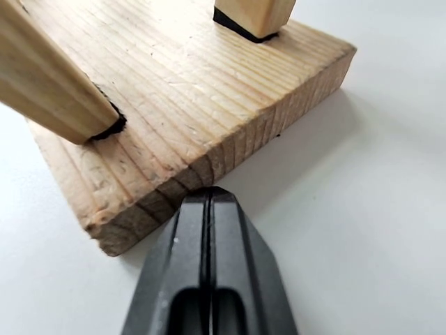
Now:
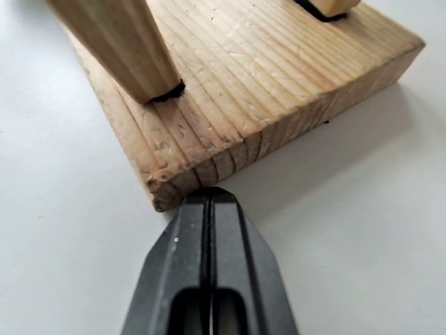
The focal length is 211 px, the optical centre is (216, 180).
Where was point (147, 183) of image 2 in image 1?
moved
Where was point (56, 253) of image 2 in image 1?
out of view
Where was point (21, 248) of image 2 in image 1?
out of view
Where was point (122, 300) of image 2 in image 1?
out of view
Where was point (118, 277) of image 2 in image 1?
out of view
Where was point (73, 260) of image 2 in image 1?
out of view
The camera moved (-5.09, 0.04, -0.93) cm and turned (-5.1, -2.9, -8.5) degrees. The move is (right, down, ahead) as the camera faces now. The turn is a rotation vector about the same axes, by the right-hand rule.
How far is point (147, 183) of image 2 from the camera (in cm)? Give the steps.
Match in image 1: it moved, so can't triangulate
Depth by eye ≈ 7.8 cm
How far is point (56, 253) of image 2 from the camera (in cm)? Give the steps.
Match in image 1: out of view, so can't triangulate
Depth by eye ≈ 9.2 cm
